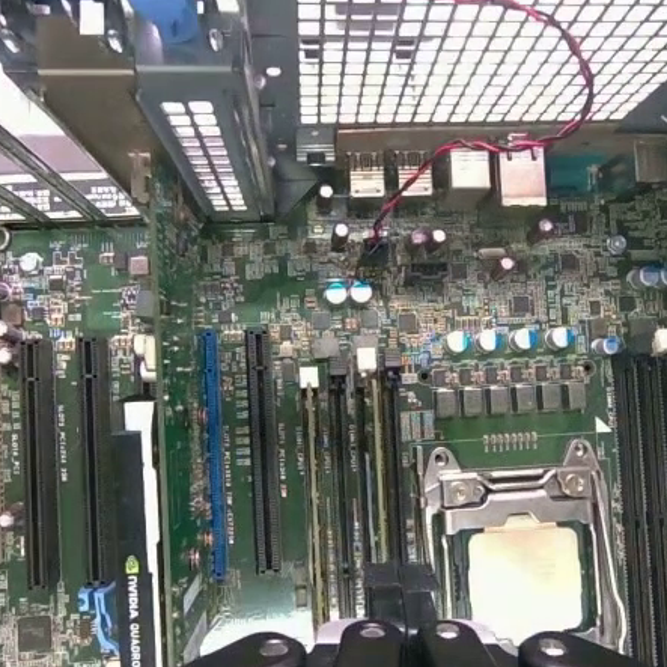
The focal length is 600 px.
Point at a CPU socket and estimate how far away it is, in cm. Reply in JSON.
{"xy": [529, 565], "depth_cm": 22.5}
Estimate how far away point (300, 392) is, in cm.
22.7
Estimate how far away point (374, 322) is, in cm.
23.1
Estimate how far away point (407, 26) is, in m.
0.142
